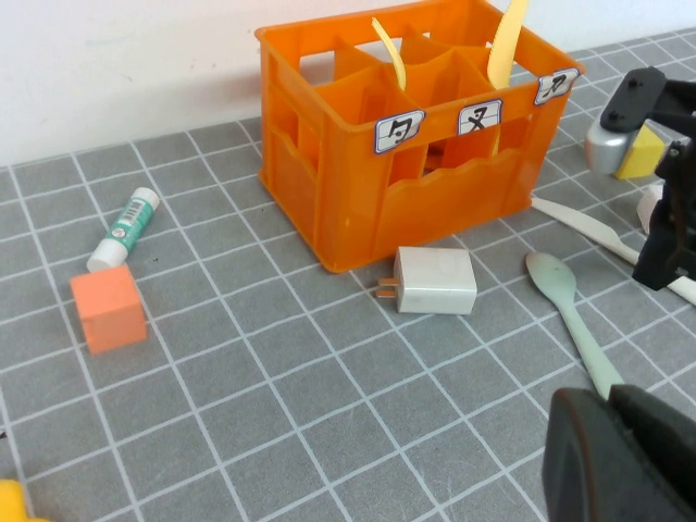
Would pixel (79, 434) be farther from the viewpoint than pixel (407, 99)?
No

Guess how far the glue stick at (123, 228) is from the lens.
About 48.6 cm

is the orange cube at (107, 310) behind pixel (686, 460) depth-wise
Yes

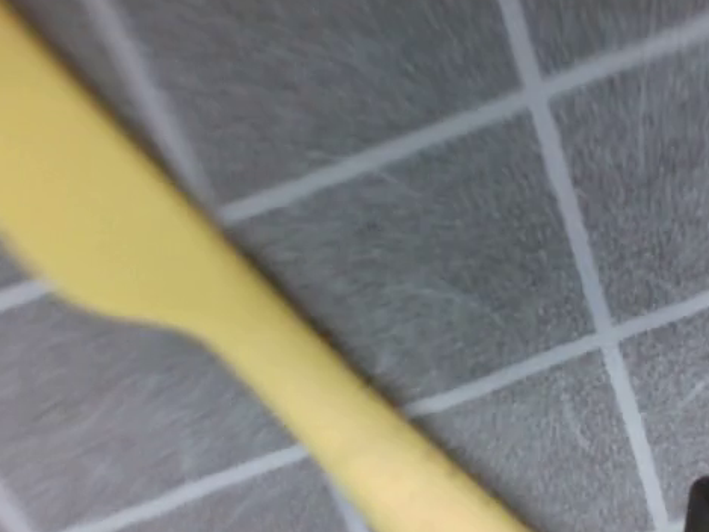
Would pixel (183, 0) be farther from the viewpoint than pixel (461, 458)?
No

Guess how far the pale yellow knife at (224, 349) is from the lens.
About 15.6 cm

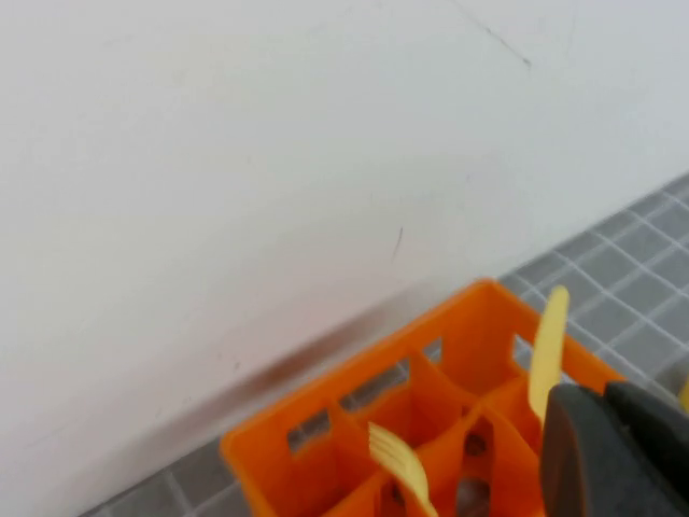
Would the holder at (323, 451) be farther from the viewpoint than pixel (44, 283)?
Yes

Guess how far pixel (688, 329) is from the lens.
About 56.9 cm

